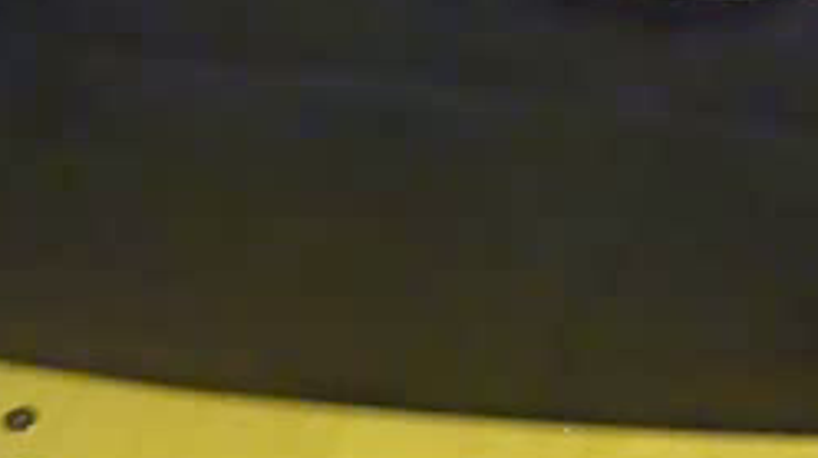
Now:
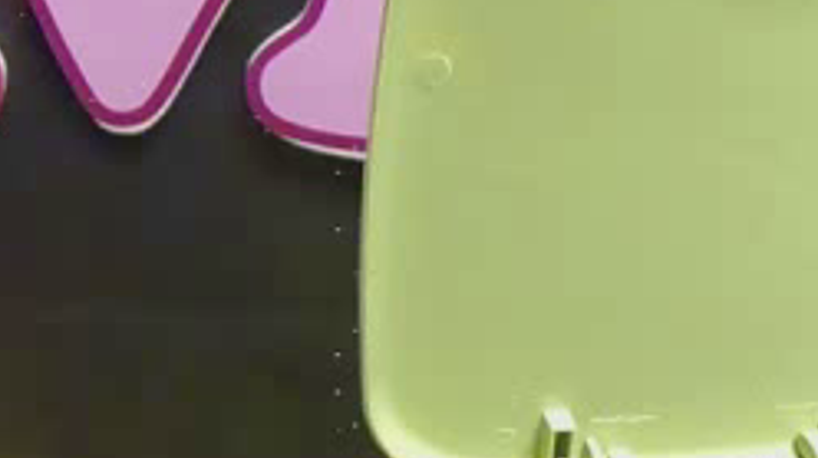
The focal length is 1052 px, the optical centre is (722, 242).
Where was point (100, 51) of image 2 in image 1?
out of view
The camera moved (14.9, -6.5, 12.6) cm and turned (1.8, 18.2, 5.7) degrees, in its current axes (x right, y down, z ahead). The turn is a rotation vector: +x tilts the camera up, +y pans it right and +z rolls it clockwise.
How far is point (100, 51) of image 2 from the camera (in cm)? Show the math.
Same point in image 1: out of view, so can't triangulate
Estimated depth ≈ 31.9 cm
